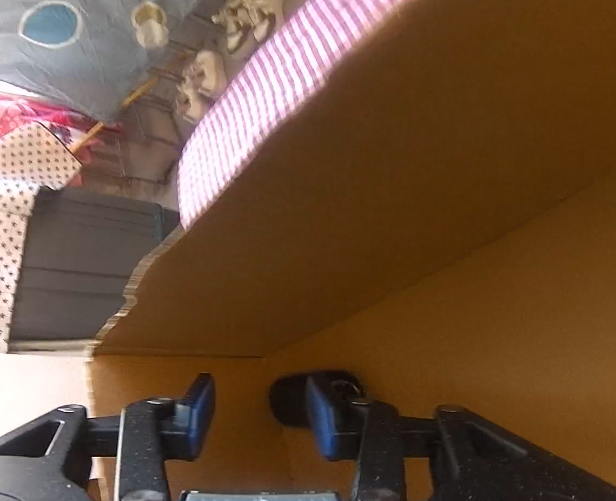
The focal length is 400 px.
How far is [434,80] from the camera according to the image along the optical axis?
7.0cm

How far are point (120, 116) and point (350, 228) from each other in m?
1.613

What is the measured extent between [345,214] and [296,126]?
0.118ft

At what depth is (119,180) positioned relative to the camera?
1.442m

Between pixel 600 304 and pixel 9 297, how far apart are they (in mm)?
999

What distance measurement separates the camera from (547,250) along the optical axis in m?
0.125

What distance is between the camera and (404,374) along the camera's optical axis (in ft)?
0.527

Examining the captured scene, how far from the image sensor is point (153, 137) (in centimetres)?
145.7

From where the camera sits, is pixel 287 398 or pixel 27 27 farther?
pixel 27 27

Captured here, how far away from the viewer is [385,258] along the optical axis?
0.136m

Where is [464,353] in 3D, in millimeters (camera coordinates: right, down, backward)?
(61, 38, -143)

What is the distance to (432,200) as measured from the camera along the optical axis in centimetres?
10.8

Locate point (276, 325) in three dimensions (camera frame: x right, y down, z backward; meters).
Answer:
(-0.014, 0.033, -0.175)

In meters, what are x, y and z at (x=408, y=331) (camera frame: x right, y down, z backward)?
(0.042, 0.033, -0.163)

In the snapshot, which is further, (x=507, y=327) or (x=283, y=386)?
(x=283, y=386)

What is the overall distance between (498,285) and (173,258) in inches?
4.40

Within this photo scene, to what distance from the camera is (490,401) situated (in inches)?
5.18

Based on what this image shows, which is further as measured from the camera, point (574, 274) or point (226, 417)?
point (226, 417)

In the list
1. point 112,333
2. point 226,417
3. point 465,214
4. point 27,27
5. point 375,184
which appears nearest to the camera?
point 375,184

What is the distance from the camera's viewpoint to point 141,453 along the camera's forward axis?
0.065 meters

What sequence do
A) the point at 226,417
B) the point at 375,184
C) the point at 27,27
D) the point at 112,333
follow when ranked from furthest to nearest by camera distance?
the point at 27,27 > the point at 226,417 > the point at 112,333 > the point at 375,184

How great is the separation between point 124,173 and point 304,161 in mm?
1584

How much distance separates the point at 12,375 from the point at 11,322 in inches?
5.62
